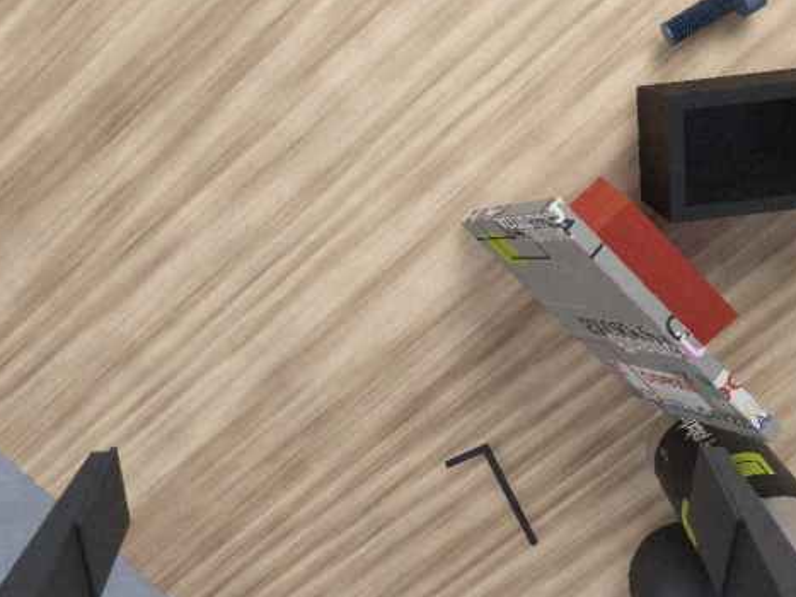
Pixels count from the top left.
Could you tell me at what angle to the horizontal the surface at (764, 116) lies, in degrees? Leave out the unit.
0
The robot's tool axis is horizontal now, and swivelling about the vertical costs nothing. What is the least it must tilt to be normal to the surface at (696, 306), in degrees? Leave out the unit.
90
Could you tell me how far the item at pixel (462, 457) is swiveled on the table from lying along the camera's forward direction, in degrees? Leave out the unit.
25
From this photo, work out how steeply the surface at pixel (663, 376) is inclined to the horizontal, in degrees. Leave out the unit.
68
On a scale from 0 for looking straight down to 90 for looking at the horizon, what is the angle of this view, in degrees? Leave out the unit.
18
